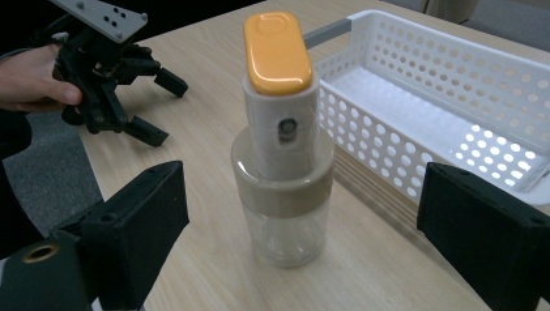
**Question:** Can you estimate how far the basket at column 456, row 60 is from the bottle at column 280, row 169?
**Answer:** 281 mm.

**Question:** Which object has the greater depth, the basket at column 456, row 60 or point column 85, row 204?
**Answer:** Point column 85, row 204.

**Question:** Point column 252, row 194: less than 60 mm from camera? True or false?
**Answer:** False.

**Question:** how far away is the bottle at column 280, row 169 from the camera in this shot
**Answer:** 140 mm.

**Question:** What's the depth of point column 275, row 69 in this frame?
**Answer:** 113 mm.

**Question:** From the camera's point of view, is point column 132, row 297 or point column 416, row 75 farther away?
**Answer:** Point column 416, row 75.

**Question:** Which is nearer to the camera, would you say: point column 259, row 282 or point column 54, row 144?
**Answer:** Point column 259, row 282.

